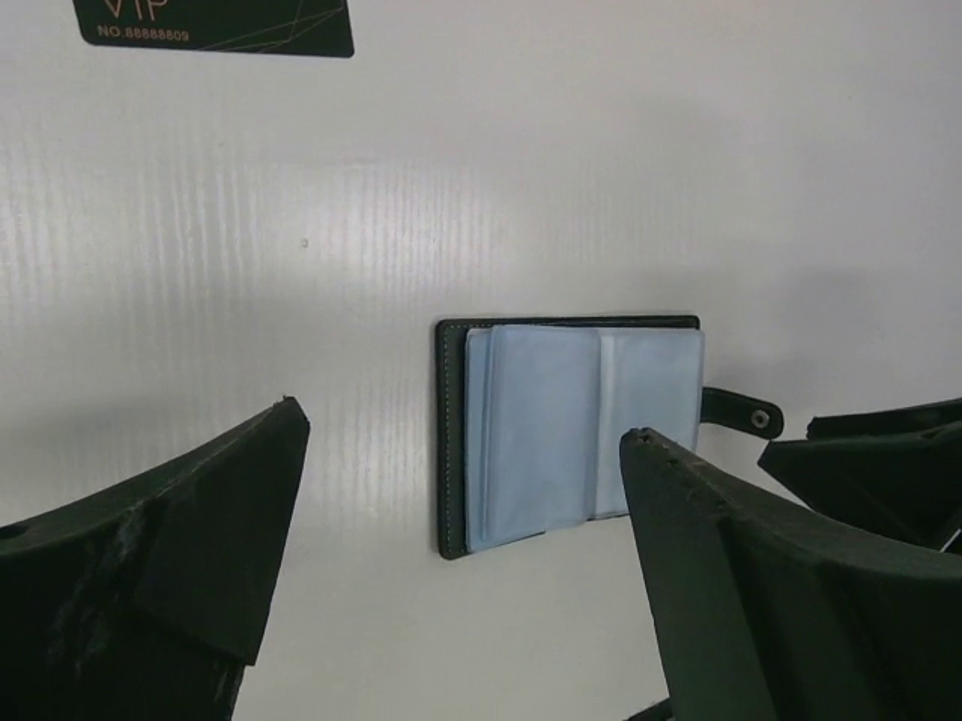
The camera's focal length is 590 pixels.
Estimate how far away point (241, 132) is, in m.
0.20
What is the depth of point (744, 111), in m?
0.33
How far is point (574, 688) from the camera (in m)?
0.31
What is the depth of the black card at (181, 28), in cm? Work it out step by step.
True span ≈ 8.4 cm
Endpoints: (80, 28), (349, 28)
Span in pixels = 349 - 80 = 269 px
Depth = focal length · true span / span in pixels = 590 · 8.4 / 269 = 18.4 cm
